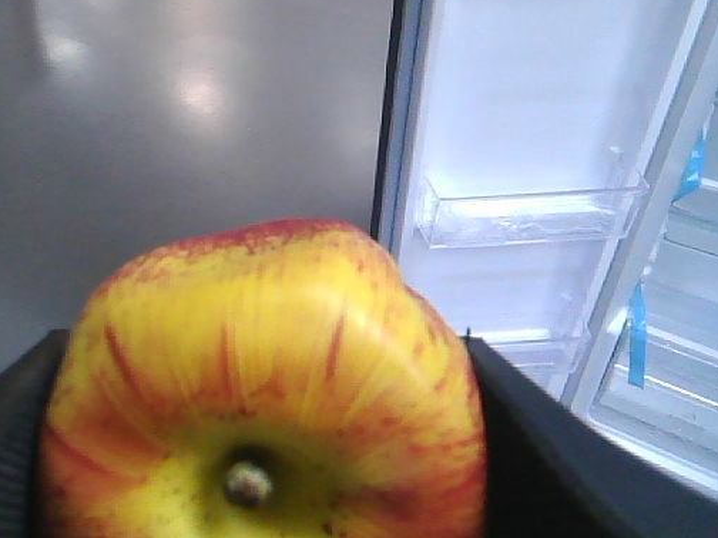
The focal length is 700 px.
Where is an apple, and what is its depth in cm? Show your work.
Pixel: (262, 409)
Edge pixels: (51, 395), (477, 395)
Size in the image = 477 − 51 = 426 px
Real size ≈ 5.6 cm
Distance = focal length × real size / size in the image = 700 × 5.6 / 426 = 9.2 cm
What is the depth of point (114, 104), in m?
2.710
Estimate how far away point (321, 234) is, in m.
0.099
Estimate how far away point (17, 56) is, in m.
3.077
